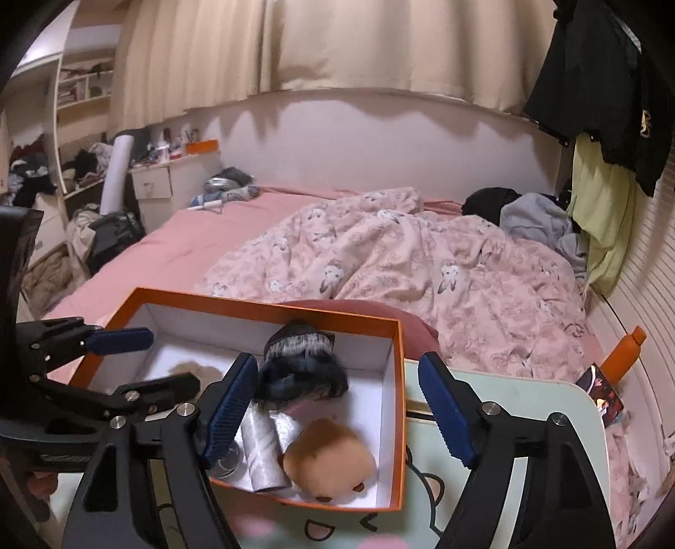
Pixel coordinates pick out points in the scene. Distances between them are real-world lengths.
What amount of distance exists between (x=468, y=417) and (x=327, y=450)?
116 mm

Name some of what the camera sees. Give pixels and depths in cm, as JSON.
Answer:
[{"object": "orange box", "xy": [399, 380], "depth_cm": 15.2}, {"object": "pink quilt", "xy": [422, 262], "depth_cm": 52.7}, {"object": "pale tabletop", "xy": [506, 397], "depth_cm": 19.4}]

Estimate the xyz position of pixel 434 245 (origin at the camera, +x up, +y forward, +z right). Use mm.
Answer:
(94, 561, 217)

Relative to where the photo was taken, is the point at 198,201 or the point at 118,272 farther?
the point at 198,201

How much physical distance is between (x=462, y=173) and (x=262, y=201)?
968 millimetres

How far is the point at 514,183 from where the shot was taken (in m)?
0.96

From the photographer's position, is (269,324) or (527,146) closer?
(269,324)

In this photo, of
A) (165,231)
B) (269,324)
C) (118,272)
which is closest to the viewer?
(269,324)

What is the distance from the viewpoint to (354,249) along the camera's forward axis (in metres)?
0.52

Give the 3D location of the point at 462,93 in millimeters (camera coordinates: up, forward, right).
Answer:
(782, 755, 500)

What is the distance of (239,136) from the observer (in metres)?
1.16

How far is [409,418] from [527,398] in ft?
0.42

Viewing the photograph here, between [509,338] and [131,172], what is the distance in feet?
6.12

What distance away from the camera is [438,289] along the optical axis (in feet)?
1.70

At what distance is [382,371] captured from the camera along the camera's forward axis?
218mm

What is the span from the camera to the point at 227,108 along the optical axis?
3.526ft

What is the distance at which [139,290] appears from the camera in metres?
0.20

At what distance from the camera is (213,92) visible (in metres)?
0.97
